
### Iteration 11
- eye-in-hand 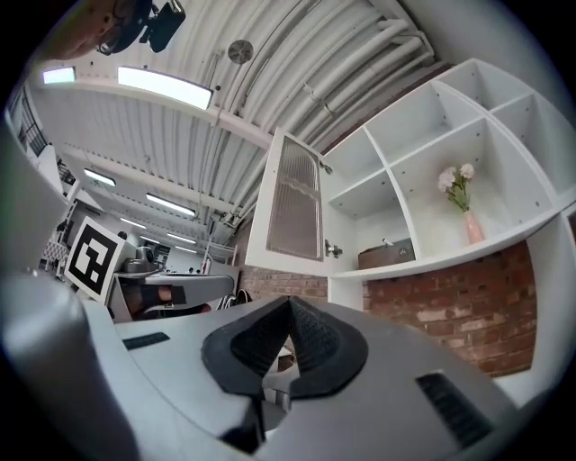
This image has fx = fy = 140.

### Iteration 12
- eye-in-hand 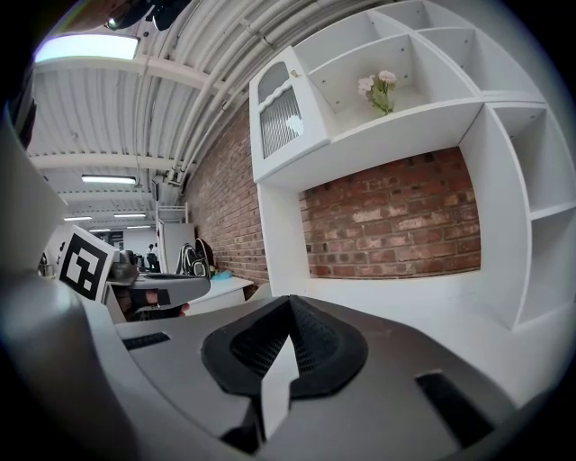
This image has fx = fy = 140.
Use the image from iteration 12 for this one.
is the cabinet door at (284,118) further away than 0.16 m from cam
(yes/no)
yes
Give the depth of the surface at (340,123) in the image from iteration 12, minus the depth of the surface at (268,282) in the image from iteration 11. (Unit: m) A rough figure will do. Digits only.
-0.94
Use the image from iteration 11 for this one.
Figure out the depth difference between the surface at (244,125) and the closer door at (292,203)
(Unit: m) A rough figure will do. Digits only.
0.86
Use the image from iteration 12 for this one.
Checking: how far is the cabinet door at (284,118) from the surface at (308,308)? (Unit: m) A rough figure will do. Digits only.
0.51
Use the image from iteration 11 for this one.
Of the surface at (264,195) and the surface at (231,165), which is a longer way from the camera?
surface at (231,165)
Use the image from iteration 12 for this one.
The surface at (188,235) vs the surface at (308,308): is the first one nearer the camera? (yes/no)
no
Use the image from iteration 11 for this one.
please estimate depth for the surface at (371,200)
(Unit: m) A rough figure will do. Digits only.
0.54
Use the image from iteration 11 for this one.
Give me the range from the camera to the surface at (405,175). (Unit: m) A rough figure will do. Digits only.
0.39
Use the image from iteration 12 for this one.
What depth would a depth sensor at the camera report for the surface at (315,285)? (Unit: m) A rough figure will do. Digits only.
0.59
